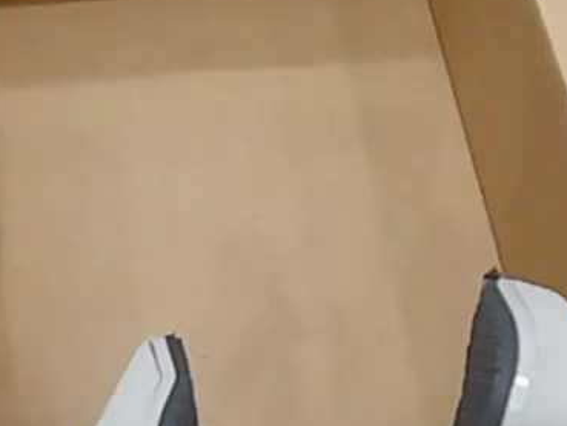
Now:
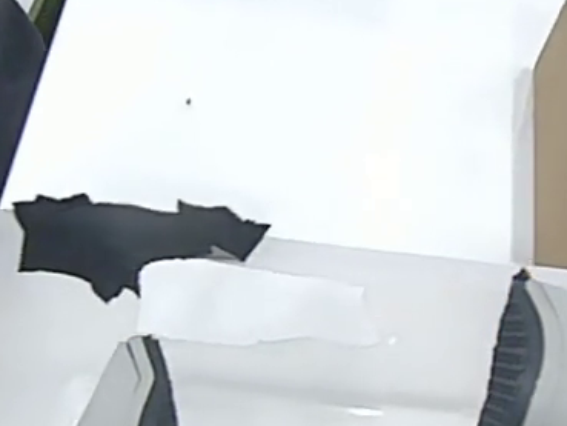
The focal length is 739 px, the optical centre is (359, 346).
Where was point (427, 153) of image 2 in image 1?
out of view
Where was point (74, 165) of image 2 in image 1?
out of view
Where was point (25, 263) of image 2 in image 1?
out of view
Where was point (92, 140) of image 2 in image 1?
out of view
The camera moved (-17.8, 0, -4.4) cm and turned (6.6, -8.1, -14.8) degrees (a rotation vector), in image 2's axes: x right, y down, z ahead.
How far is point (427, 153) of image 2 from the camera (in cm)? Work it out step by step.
Match in image 1: out of view, so can't triangulate
Depth: about 34.6 cm
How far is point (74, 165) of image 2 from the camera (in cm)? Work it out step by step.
Match in image 1: out of view, so can't triangulate
Depth: about 32.3 cm
